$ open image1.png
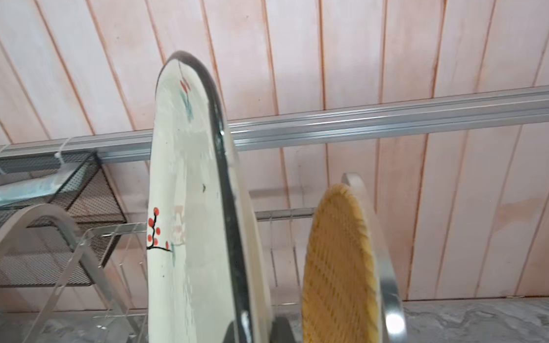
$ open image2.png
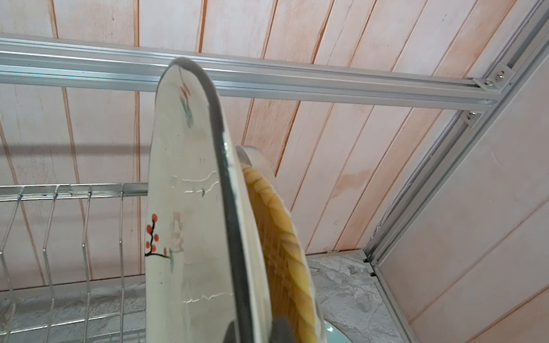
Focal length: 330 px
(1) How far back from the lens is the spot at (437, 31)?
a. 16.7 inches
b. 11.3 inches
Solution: a. 16.7 inches
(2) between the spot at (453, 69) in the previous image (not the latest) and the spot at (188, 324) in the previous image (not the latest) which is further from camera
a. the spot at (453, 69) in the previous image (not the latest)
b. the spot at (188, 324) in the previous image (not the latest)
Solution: a. the spot at (453, 69) in the previous image (not the latest)
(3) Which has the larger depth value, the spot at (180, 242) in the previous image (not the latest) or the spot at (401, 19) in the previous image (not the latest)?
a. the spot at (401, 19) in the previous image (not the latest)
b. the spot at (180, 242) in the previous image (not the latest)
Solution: a. the spot at (401, 19) in the previous image (not the latest)
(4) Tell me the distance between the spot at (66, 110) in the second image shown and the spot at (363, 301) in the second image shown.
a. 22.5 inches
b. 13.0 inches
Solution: a. 22.5 inches
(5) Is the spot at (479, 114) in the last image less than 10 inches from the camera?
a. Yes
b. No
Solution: b. No
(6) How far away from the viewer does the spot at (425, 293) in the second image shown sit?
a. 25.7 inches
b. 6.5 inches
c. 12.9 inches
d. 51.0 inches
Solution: a. 25.7 inches
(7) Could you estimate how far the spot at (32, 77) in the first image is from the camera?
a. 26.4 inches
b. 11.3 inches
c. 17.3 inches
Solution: c. 17.3 inches
